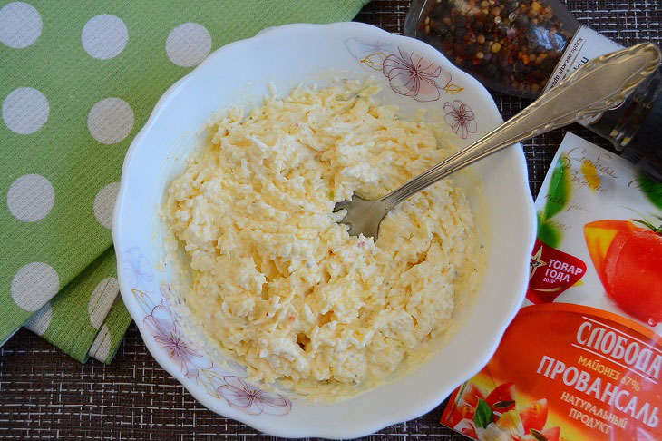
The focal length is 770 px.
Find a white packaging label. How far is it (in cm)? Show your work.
Position in the image: (580, 53)
Edges: (543, 91), (603, 35)
Apparent size = sqrt((603 - 543)^2 + (91 - 35)^2) = 82 px
Real size: about 3.8 cm
Depth = focal length * real size / apparent size = 770 * 3.8 / 82 = 35.7 cm
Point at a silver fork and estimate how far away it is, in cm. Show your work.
Position in the image: (521, 127)
Edges: (342, 222), (657, 51)
Apparent size = sqrt((657 - 342)^2 + (222 - 51)^2) = 358 px
Real size: about 15.4 cm
Depth = focal length * real size / apparent size = 770 * 15.4 / 358 = 33.1 cm
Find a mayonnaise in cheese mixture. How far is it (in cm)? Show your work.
Position in the image: (313, 257)
Edges: (234, 110), (403, 363)
Apparent size = sqrt((403 - 234)^2 + (363 - 110)^2) = 304 px
Real size: about 13.7 cm
Depth = focal length * real size / apparent size = 770 * 13.7 / 304 = 34.7 cm
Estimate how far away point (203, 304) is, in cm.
34.9
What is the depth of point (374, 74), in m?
0.357
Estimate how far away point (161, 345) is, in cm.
33.4
